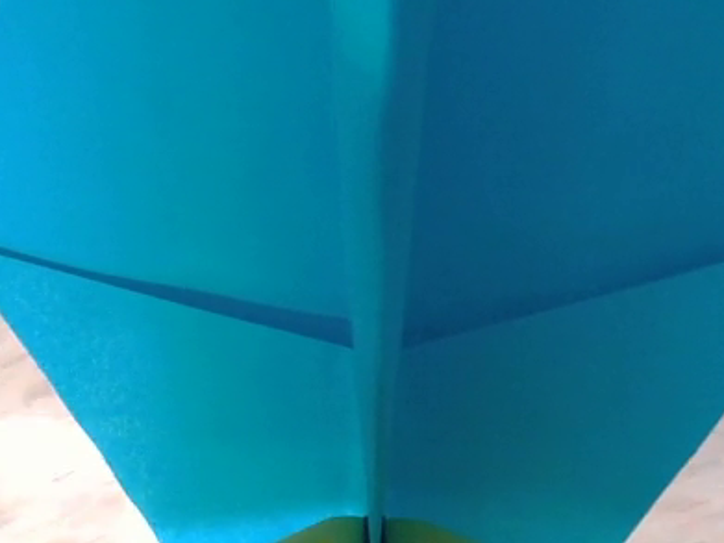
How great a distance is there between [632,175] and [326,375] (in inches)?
2.06

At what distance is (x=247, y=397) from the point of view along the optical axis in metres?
0.10

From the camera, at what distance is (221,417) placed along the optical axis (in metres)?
0.10

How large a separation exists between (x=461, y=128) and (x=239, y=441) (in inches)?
2.16

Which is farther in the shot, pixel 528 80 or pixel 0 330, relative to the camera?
pixel 0 330

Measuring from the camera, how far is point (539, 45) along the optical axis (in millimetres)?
104

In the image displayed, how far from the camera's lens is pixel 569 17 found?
4.07 inches

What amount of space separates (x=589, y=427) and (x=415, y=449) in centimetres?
2.6

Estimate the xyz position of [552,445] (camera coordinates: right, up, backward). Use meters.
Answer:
(0.028, -0.026, -0.106)

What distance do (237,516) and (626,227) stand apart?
0.231 feet

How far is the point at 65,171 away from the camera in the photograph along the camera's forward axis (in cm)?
10.8

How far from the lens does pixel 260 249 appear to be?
0.10 metres

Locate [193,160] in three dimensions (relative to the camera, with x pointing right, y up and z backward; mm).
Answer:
(-25, 16, -107)

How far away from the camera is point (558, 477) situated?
0.352 ft

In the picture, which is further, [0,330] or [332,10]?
[0,330]

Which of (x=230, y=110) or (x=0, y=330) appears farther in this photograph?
(x=0, y=330)

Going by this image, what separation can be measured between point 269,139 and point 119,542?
0.09 meters

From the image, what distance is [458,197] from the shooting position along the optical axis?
0.11 metres

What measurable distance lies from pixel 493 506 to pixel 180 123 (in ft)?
0.24

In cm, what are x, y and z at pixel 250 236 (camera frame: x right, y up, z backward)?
(-1.6, 0.5, -10.5)

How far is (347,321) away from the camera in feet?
0.34
